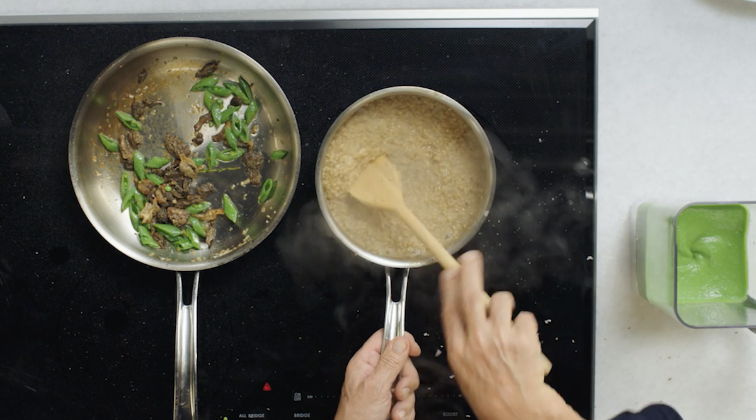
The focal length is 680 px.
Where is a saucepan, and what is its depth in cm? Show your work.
Pixel: (422, 258)
Edges: (383, 345), (426, 88)
Size in the image = √((426 − 383)² + (345 − 88)²) = 261 px
Real size ≈ 27.9 cm
Depth = focal length × real size ÷ size in the image = 680 × 27.9 ÷ 261 = 72.7 cm
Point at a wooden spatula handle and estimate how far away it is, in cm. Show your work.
Pixel: (445, 257)
Edges: (400, 207), (549, 371)
Size in the image = √((549 − 400)² + (371 − 207)²) = 222 px
Real size ≈ 23.6 cm
Depth = focal length × real size ÷ size in the image = 680 × 23.6 ÷ 222 = 72.3 cm
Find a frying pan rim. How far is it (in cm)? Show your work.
Pixel: (79, 122)
Edges: (166, 268), (195, 36)
Size in the image = √((195 − 166)² + (268 − 36)²) = 234 px
Real size ≈ 25.3 cm
Depth = focal length × real size ÷ size in the image = 680 × 25.3 ÷ 234 = 73.5 cm
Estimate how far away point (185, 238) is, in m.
0.76
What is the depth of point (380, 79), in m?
0.77
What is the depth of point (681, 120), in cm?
78.1
